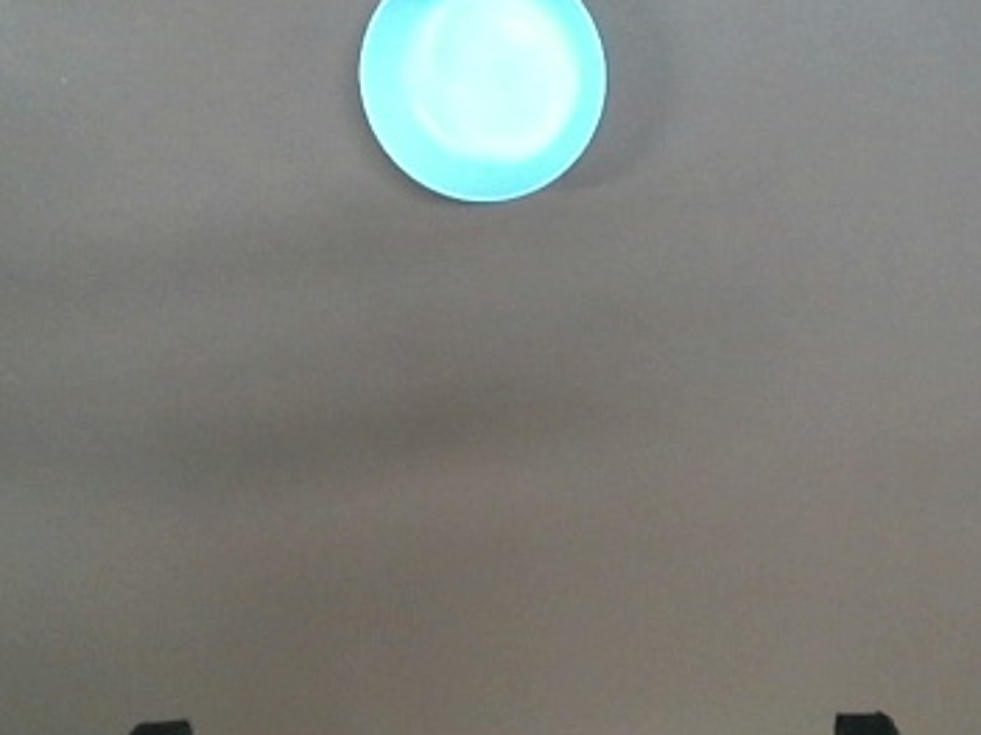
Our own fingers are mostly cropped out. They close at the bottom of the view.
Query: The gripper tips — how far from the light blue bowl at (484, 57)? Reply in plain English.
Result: The straight-line distance between the gripper tips and the light blue bowl at (484, 57) is 0.446 m.
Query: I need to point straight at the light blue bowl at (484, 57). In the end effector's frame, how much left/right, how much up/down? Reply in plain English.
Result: To center the light blue bowl at (484, 57) on the tool axis, the gripper moves 0.039 m to the left and 0.158 m up.
